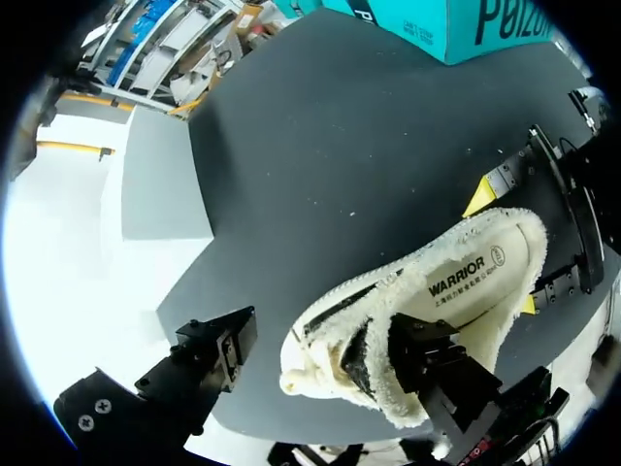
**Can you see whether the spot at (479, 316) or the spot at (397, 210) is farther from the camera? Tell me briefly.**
The spot at (397, 210).

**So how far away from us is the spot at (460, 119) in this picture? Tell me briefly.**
Approximately 5.5 inches.

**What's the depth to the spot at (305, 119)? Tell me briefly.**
8.3 inches, roughly.

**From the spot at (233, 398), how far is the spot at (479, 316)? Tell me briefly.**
16.5 inches

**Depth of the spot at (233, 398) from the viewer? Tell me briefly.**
Estimated at 11.2 inches.

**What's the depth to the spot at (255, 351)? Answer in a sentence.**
I'd estimate 9.7 inches.

